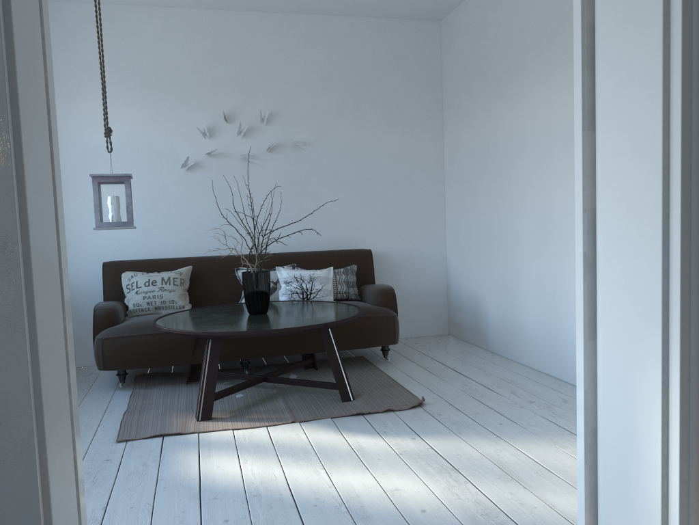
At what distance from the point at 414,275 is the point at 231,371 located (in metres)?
1.90

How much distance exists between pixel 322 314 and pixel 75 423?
2.43 meters

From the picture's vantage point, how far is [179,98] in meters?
4.85

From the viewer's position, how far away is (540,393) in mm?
3603

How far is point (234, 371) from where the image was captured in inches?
175

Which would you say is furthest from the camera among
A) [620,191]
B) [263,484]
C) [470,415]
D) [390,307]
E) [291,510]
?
[390,307]

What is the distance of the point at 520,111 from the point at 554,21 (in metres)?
0.63

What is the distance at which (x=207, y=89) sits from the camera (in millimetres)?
4907

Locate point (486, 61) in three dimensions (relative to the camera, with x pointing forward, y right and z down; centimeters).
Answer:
(460, 104, -161)

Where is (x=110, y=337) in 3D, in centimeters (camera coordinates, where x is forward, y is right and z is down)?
(396, -157, 42)

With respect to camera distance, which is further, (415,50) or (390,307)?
(415,50)

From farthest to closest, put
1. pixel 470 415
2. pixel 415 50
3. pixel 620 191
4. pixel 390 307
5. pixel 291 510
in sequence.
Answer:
pixel 415 50 → pixel 390 307 → pixel 470 415 → pixel 291 510 → pixel 620 191

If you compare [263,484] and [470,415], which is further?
[470,415]

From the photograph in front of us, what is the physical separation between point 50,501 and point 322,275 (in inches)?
144

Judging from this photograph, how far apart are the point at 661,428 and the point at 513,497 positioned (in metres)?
1.01

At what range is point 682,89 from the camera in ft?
4.25

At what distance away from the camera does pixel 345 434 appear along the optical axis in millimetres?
3022

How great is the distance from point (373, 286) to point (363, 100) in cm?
167

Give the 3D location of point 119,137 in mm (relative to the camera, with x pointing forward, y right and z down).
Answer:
(4759, -1812, -1067)

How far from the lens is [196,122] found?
4.90m

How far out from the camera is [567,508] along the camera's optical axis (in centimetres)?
217

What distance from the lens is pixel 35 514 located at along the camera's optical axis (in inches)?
38.9
